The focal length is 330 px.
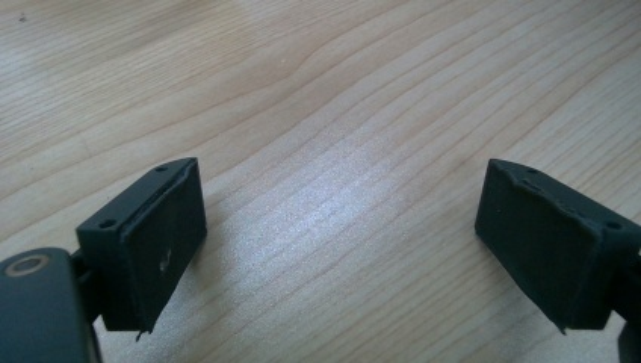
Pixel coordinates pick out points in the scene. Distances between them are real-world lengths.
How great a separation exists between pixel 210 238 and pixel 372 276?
5.0cm

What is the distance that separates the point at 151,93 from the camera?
0.12 meters

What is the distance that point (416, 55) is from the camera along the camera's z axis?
0.435 feet

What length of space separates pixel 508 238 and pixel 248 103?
0.308 ft

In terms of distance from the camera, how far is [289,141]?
11.5 cm

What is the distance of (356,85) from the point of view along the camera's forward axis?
0.412ft

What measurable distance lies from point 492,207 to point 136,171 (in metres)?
0.11

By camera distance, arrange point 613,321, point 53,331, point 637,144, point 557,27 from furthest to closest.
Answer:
point 557,27, point 637,144, point 613,321, point 53,331

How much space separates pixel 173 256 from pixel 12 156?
3.24 inches

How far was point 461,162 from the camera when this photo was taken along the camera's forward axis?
0.369ft

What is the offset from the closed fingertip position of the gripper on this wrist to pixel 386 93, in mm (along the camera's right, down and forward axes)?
(15, -36, 13)

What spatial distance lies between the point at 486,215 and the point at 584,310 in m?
0.03

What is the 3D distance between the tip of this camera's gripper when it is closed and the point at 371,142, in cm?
1.8

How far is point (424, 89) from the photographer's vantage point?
0.12 meters

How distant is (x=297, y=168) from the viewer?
0.11 m

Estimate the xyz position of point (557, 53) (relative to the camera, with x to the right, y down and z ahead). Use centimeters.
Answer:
(9.8, -5.3, 13.4)

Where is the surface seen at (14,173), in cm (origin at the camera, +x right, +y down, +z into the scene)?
(-10.2, -0.3, 10.9)

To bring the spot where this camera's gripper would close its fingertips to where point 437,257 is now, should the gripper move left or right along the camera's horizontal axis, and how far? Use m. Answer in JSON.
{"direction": "right", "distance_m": 0.025}

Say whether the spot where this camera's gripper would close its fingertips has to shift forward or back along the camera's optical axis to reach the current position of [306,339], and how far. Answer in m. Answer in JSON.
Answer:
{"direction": "back", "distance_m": 0.022}

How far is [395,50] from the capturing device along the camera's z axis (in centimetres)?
13.4

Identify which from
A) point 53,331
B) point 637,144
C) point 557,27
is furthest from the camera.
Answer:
point 557,27

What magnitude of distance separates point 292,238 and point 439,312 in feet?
0.15

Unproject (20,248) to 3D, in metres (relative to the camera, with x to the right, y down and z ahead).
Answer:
(-0.091, 0.020, 0.098)

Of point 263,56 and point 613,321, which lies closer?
point 613,321

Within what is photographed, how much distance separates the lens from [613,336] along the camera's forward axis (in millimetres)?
86

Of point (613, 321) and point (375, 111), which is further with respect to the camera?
point (375, 111)

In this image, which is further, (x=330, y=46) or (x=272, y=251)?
(x=330, y=46)
